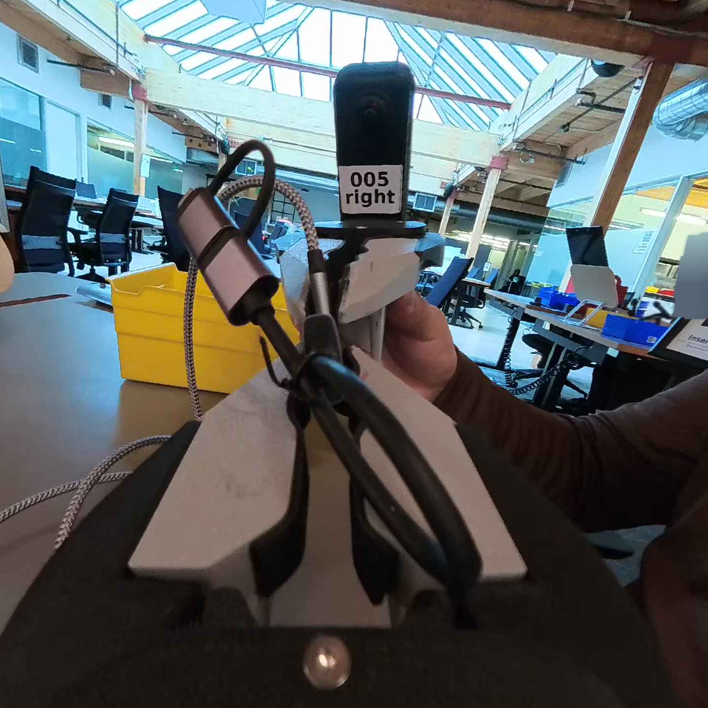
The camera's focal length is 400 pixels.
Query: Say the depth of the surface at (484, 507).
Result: That's 2.9 in.
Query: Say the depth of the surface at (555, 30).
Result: That's 147.6 in.
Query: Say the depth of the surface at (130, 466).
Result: That's 10.6 in.
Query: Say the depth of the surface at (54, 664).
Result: That's 1.9 in.
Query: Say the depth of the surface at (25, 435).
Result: That's 10.9 in.
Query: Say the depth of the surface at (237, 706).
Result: That's 1.7 in.
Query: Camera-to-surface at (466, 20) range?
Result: About 149.2 in from the camera.
